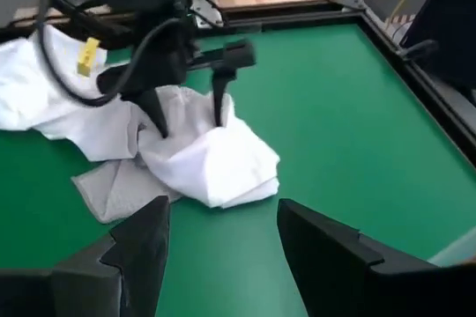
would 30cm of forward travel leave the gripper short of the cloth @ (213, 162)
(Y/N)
N.

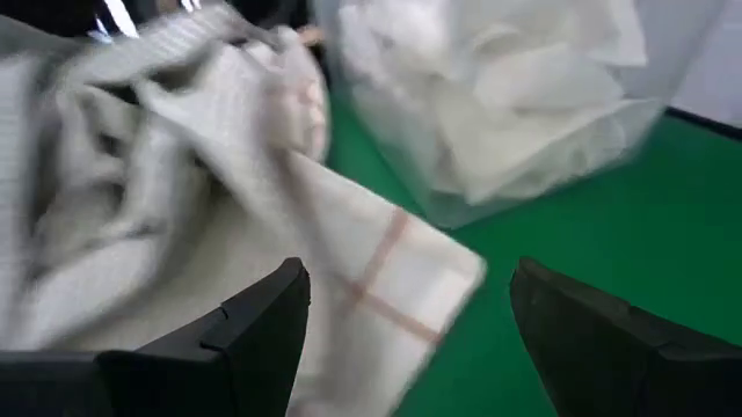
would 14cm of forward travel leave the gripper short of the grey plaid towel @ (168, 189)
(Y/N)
N.

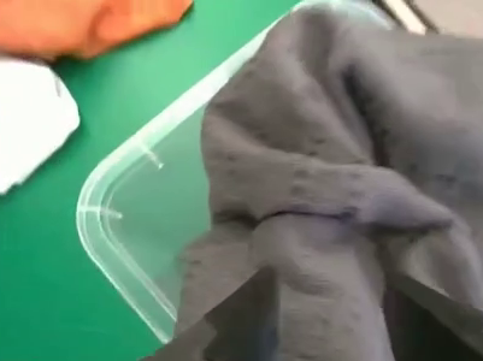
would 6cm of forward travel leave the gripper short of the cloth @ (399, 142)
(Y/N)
Y.

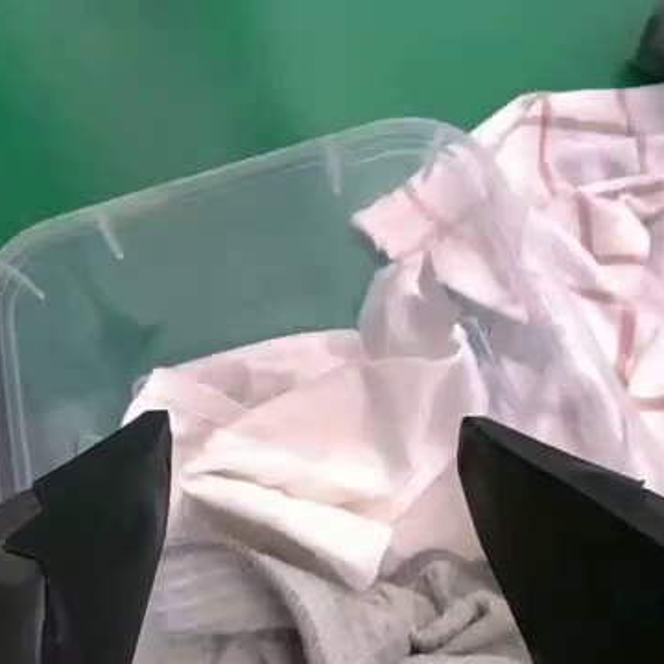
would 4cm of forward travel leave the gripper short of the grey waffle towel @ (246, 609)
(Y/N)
Y.

